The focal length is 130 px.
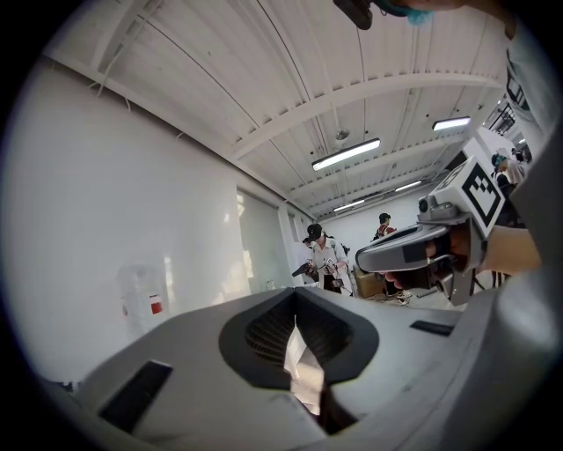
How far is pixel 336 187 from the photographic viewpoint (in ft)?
11.37

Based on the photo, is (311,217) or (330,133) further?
(311,217)

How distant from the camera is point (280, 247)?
2.82 metres

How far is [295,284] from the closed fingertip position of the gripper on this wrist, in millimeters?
3019

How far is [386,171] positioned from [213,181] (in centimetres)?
410.6

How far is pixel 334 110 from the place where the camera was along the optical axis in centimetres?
120.7

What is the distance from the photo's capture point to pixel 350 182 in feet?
11.11

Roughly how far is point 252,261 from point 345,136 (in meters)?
2.13

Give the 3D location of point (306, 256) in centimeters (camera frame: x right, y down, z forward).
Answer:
(45.8, 93.2, 332.7)

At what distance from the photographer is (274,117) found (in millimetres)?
1384

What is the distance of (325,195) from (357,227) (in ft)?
4.78

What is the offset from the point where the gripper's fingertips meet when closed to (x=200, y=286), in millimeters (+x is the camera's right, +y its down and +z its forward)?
(-767, 514, 834)

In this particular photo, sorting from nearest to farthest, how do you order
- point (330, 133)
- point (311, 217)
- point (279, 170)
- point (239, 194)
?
point (330, 133) → point (239, 194) → point (279, 170) → point (311, 217)

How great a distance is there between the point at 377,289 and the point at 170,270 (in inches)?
126.67

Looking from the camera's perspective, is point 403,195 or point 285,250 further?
point 403,195

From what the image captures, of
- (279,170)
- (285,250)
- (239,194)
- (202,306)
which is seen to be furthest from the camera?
(285,250)

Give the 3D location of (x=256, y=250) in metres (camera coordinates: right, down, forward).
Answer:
(-0.517, 0.480, 2.055)

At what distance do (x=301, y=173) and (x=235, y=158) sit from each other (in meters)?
1.42

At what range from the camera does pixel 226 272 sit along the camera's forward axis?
49.46 inches

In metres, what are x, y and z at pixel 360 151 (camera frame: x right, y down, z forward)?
(1.108, -1.081, 1.781)

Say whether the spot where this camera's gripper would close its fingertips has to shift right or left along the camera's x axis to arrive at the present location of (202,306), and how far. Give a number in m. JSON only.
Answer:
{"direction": "left", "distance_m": 0.732}

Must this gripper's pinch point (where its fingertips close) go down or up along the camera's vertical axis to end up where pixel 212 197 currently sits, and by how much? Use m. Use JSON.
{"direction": "up", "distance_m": 0.318}

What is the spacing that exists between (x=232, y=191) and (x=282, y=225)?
1.66 m

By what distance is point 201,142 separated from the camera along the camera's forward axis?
1.23 m

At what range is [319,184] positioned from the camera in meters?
3.03

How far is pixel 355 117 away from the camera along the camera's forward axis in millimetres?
1513

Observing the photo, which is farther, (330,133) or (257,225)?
(257,225)
